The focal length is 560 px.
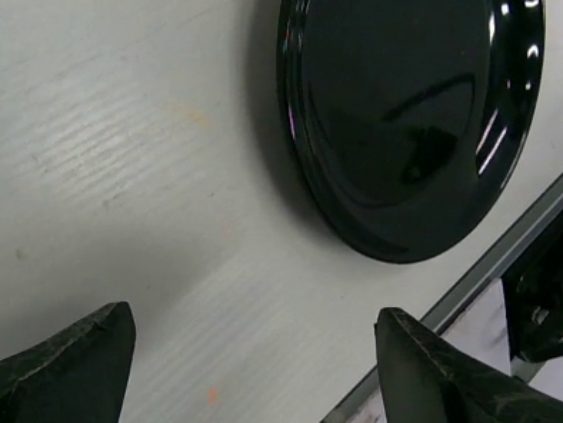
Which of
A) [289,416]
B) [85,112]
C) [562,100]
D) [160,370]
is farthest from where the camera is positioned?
[562,100]

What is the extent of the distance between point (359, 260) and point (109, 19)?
0.436 feet

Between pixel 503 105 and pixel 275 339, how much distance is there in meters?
0.15

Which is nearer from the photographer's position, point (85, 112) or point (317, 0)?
point (85, 112)

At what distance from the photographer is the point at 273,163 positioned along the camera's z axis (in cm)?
19.4

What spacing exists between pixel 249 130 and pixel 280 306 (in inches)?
2.62

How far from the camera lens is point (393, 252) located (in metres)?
0.22

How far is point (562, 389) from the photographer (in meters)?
0.41

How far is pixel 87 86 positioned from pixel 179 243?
0.176 feet

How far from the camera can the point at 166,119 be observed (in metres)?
0.17

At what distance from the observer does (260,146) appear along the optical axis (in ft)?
0.62

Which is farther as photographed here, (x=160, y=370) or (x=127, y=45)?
(x=160, y=370)

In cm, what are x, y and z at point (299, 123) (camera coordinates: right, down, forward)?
(0.6, -2.8, 18.1)

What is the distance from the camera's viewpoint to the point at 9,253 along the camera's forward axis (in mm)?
143

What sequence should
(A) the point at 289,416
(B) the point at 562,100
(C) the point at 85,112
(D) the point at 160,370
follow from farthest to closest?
(B) the point at 562,100 > (A) the point at 289,416 > (D) the point at 160,370 > (C) the point at 85,112

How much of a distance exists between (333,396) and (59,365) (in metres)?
0.16

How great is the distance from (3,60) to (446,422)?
0.13m

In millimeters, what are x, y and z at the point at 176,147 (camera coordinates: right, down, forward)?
(-31, -19, 169)

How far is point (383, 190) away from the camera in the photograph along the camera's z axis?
0.713 feet

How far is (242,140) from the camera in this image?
18.4cm

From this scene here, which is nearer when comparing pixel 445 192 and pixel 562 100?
pixel 445 192

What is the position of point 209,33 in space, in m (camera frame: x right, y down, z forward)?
(-0.021, -0.052, 0.170)

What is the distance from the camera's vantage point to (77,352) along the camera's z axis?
0.11 meters
